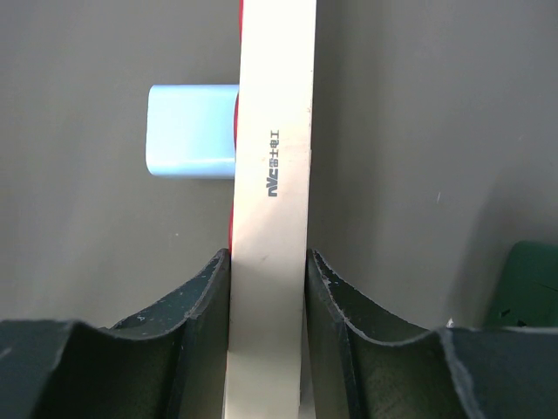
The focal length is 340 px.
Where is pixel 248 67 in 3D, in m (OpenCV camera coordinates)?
(-0.012, -0.055, 0.128)

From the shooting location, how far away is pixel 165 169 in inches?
6.03

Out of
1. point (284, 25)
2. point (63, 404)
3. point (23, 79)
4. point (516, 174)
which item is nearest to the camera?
point (63, 404)

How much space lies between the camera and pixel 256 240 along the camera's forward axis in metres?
0.126

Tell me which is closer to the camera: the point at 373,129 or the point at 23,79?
the point at 373,129

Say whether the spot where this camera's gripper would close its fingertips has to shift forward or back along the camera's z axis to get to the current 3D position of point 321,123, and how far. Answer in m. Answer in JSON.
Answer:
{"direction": "forward", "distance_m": 0.022}

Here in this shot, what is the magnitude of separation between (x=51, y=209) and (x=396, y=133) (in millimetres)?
208

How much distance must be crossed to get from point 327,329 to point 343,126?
0.110 m

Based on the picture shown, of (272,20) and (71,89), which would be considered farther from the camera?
(71,89)

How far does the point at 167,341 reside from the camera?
55 mm

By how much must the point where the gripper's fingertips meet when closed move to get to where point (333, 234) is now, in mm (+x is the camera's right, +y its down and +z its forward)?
(31, -9, 19)

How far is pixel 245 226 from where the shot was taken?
12.7cm

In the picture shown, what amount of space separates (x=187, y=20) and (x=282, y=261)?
0.499ft

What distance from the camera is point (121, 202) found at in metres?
0.199

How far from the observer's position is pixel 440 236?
0.512 feet

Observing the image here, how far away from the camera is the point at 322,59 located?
6.76 inches

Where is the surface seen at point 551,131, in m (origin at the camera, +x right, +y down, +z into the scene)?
(0.118, -0.035, 0.146)

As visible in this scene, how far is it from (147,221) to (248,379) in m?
0.108

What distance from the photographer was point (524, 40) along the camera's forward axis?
14.9 cm

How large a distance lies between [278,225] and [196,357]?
61 millimetres

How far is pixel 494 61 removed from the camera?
15.2 cm

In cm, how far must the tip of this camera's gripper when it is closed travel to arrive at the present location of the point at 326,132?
6.9

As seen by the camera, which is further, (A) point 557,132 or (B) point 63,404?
(A) point 557,132

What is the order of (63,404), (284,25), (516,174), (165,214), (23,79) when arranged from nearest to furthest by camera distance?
(63,404)
(284,25)
(516,174)
(165,214)
(23,79)

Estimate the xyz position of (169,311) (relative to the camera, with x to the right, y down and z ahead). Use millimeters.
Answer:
(-27, 24, 83)

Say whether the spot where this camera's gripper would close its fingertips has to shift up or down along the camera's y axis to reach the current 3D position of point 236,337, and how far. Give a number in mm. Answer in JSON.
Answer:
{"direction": "down", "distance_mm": 27}

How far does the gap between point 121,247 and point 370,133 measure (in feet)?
0.498
